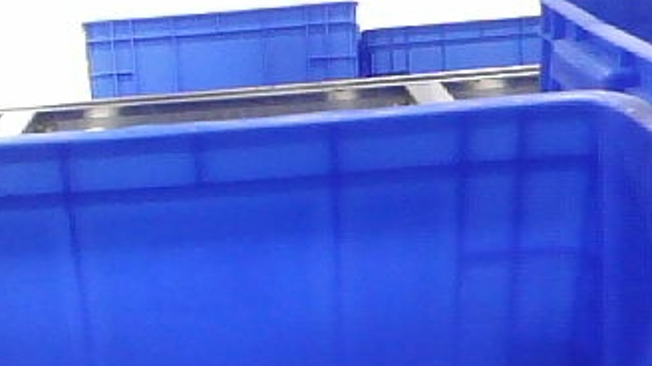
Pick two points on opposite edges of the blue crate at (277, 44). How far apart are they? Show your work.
Physical span ≈ 42.8 cm
Edge pixels: (88, 60), (356, 39)
Span in the image = √((356 - 88)² + (60 - 39)²) = 269 px
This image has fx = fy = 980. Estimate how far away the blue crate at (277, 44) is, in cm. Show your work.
Distance from the camera = focal length · physical span / span in the image = 980 · 42.8 / 269 = 155.9 cm
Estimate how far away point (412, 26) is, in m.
1.871
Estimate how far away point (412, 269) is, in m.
0.522
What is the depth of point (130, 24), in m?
1.561
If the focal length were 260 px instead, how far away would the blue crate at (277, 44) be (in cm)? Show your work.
Distance from the camera = focal length · physical span / span in the image = 260 · 42.8 / 269 = 41.4 cm
